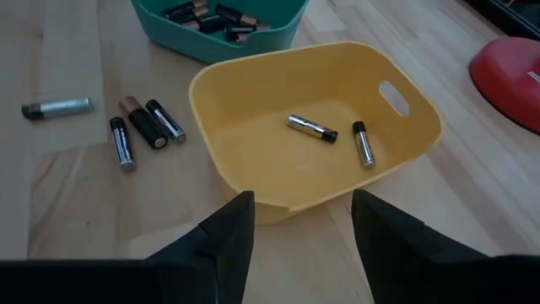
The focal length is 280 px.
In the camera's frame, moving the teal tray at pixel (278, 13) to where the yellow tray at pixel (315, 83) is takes 1 inch to the right, 3 inches down and 2 inches back.
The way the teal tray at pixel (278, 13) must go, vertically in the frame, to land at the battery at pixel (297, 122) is down.
